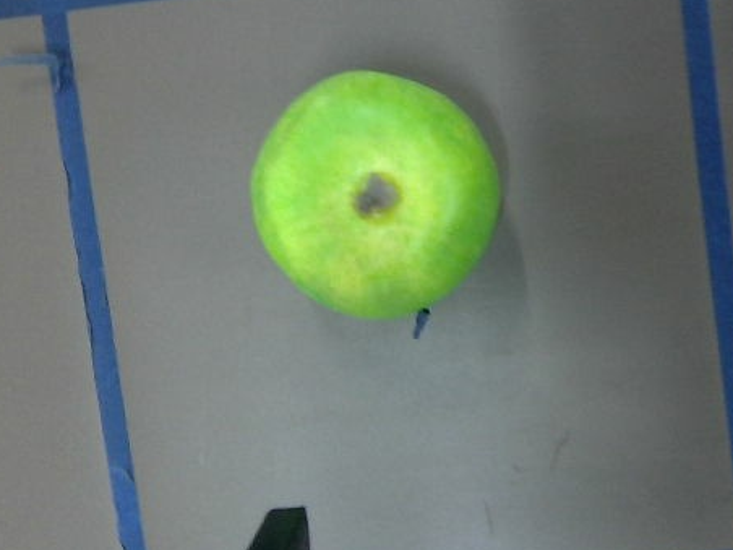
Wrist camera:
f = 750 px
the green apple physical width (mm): 74
